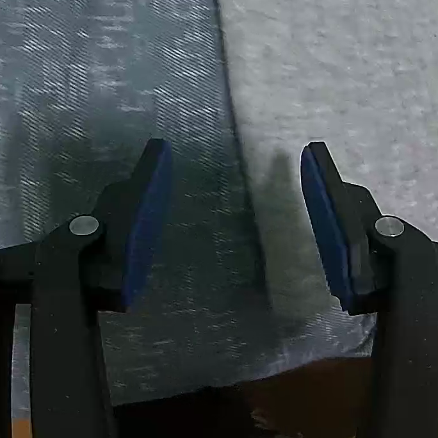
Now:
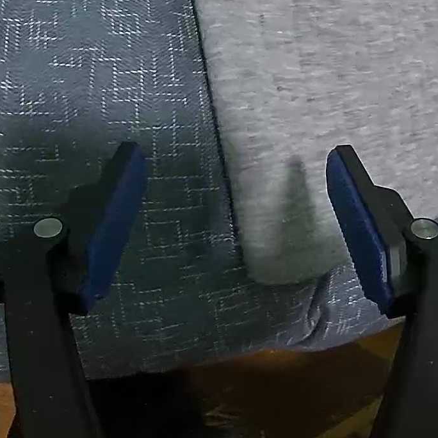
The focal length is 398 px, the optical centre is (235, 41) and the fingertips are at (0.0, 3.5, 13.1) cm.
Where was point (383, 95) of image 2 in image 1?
[397, 108]
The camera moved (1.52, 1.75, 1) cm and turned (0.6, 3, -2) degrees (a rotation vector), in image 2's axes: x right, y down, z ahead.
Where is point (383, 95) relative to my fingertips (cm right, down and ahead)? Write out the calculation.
Same point in image 1: (397, 108)
Lens distortion: too large to triangulate
Depth ≈ 19.3 cm
Right of the camera ≈ 7.6 cm
Down from the camera ≈ 2.8 cm
Offset = (right, down, depth) - fingertips = (7.6, 2.8, 19.3) - (0.0, 3.5, 13.1) = (7.6, -0.7, 6.2) cm
If I closed now, would that point be between the fingertips? no
